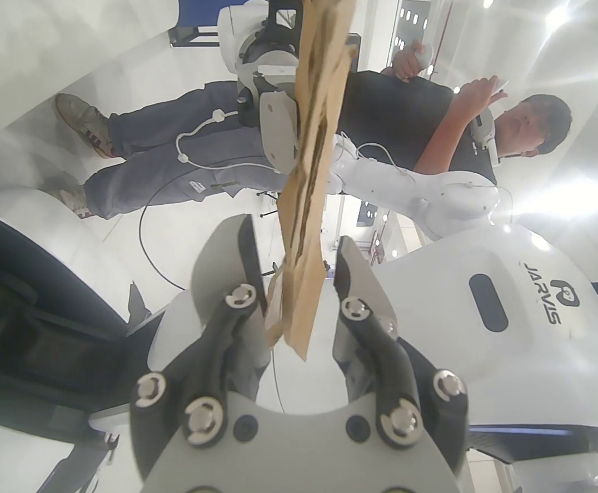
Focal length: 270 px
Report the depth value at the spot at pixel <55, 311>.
The spot at pixel <55, 311> is at a depth of 60.5 centimeters.
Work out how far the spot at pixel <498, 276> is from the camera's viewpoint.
The spot at pixel <498, 276> is at a depth of 29.7 centimeters.
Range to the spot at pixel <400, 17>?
The spot at pixel <400, 17> sits 453.5 centimeters from the camera.
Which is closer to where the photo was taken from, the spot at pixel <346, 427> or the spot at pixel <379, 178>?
Between the spot at pixel <379, 178> and the spot at pixel <346, 427>, the nearer to the camera turns out to be the spot at pixel <346, 427>.
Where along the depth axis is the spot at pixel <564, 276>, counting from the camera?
The spot at pixel <564, 276> has a depth from the camera of 28.6 centimeters.
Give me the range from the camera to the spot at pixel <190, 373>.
The camera sees the spot at pixel <190, 373> at a depth of 7.4 centimeters.
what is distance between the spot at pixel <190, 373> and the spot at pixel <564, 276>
The spot at pixel <190, 373> and the spot at pixel <564, 276> sit about 40.0 centimeters from each other.
